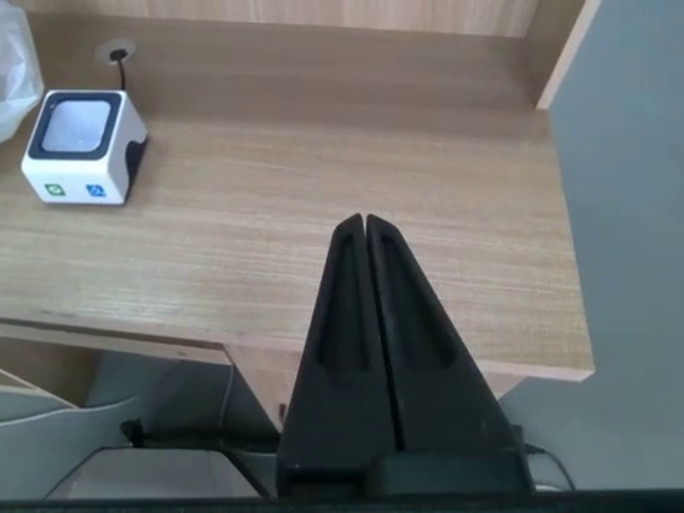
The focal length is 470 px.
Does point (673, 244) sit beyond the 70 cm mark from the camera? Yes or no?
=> yes
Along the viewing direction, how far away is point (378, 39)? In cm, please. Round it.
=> 65 cm
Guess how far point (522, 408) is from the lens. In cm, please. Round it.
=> 111 cm
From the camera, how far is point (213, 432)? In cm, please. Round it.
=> 100 cm
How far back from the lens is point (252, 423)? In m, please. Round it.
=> 1.01 m
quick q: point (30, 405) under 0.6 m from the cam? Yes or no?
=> no
